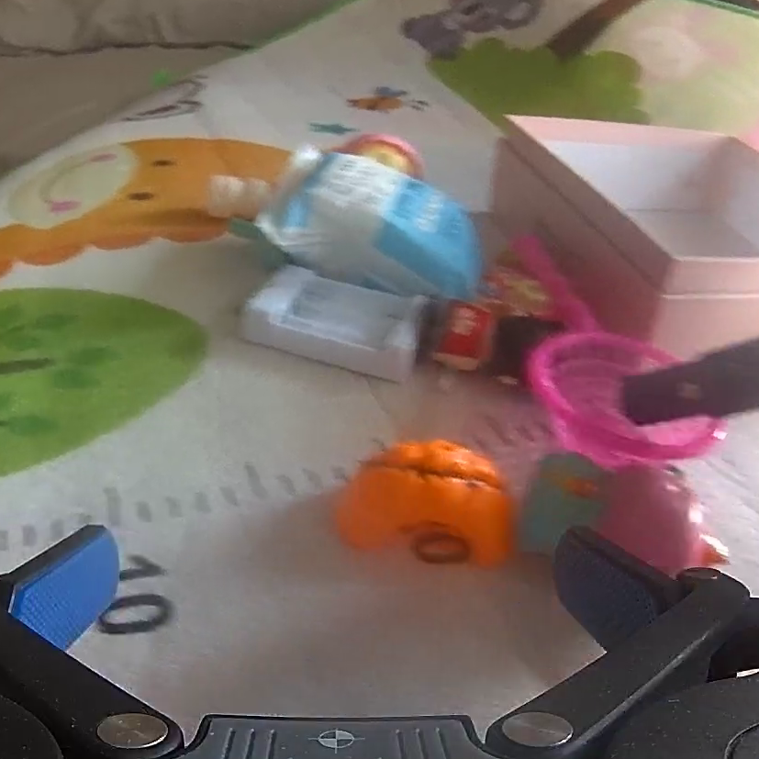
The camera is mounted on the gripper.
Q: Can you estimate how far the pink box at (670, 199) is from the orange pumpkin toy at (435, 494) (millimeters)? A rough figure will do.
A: 373
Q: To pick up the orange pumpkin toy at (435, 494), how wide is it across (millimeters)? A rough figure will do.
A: 54
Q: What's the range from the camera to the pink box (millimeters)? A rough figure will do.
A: 458
